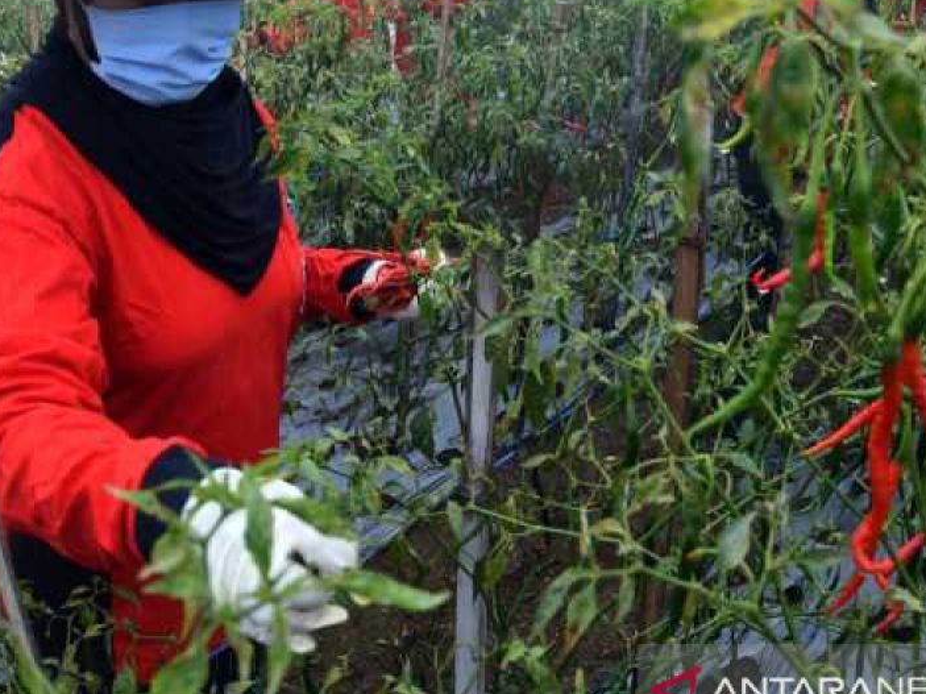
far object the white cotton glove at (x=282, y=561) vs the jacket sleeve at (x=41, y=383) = jacket sleeve
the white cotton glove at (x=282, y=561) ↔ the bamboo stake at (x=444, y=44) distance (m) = 2.13
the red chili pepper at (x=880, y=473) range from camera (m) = 0.95
